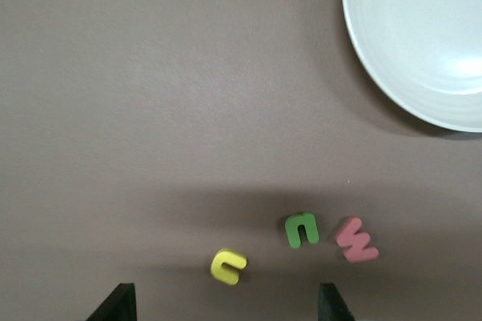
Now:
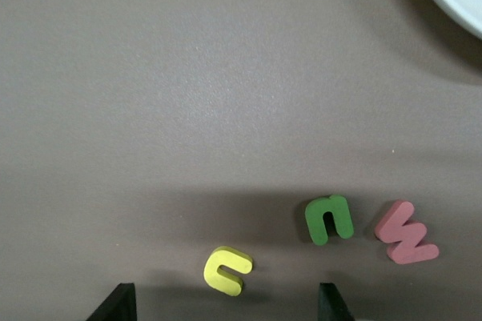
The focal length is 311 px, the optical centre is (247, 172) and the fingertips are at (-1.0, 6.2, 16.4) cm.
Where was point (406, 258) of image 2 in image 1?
[356, 258]
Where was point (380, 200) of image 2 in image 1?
[338, 216]
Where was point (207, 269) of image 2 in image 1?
[213, 265]
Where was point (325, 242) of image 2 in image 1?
[299, 246]
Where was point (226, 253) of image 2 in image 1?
[227, 253]
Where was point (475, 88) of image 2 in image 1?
[404, 137]
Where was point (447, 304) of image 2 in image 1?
[384, 289]
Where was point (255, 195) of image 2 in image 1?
[249, 210]
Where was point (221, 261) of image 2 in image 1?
[223, 259]
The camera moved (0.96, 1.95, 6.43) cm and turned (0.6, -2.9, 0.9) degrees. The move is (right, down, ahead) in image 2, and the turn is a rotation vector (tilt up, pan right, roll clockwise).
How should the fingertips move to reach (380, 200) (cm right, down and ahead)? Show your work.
In image 1: (338, 216)
Lens distortion: small
With the camera's turn undone = (338, 216) rotated by (-0.6, 2.9, -0.9) degrees = (356, 218)
Shift in x = 356 − 380 = -24 px
Pixels from centre = 356 − 247 = 109 px
Depth = (focal length × move right − pixels from centre × move ahead) ÷ shift = (311 × 0.96 − 109 × 6.43) ÷ (-24) = (298.56 − 700.87) ÷ (-24) = -402.31 ÷ (-24) = 16.8 cm
Right of the camera = (x − centre x) × depth ÷ focal length = (380 − 247) × 16.8 ÷ 311 = 7.2 cm
Down from the camera = (y − centre y) × depth ÷ focal length = (200 − 172) × 16.8 ÷ 311 = 1.5 cm
From the fingertips = (right, down, depth) − fingertips = (7.2, 1.5, 16.8) − (-1.0, 6.2, 16.4) = (8.2, -4.7, 0.4) cm
Would closing now pinch that exact spot? no
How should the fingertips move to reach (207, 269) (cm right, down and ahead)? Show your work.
In image 1: (213, 265)
Lens distortion: small
With the camera's turn undone = (213, 265) rotated by (-0.6, 2.9, -0.9) degrees = (230, 269)
Shift in x = 230 − 207 = 23 px
Pixels from centre = 230 − 247 = -17 px
Depth = (focal length × move right − pixels from centre × move ahead) ÷ shift = (311 × 0.96 − (-17) × 6.43) ÷ 23 = (298.56 − (-109.31)) ÷ 23 = 407.87 ÷ 23 = 17.7 cm
Right of the camera = (x − centre x) × depth ÷ focal length = (207 − 247) × 17.7 ÷ 311 = -2.3 cm
Down from the camera = (y − centre y) × depth ÷ focal length = (269 − 172) × 17.7 ÷ 311 = 5.5 cm
From the fingertips = (right, down, depth) − fingertips = (-2.3, 5.5, 17.7) − (-1.0, 6.2, 16.4) = (-1.3, -0.7, 1.3) cm
Would closing now pinch that exact spot? maybe
